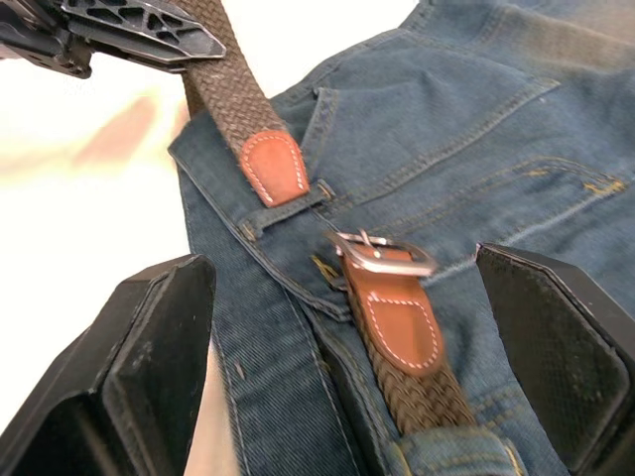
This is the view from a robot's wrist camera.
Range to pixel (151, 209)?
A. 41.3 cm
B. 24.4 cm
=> B
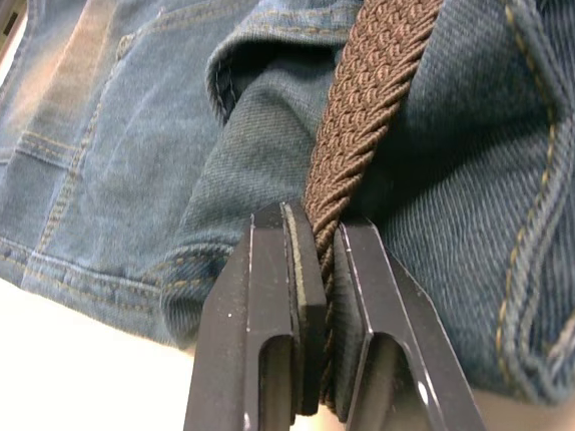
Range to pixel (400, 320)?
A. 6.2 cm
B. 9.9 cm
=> A
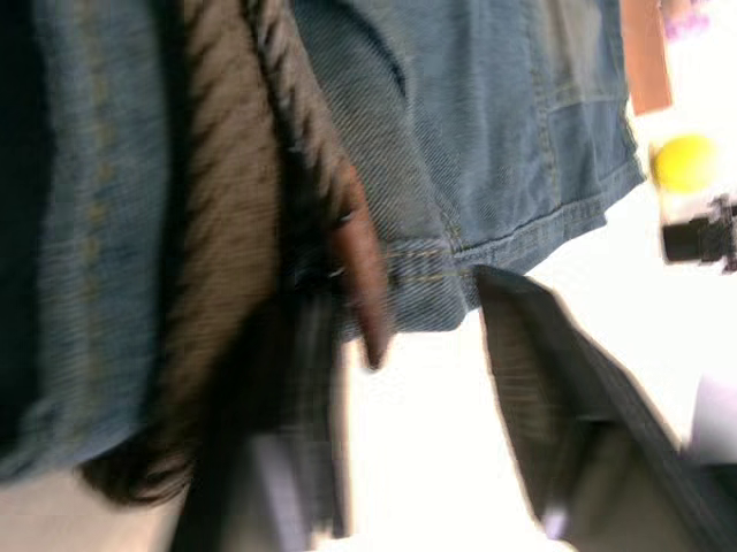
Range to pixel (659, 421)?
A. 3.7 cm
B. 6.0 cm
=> B
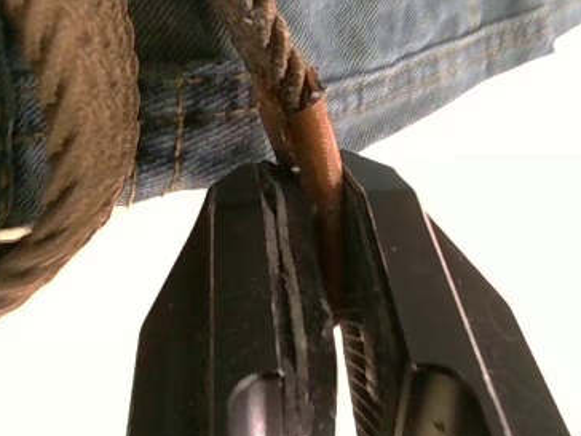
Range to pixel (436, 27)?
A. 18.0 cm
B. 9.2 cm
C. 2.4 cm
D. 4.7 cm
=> A
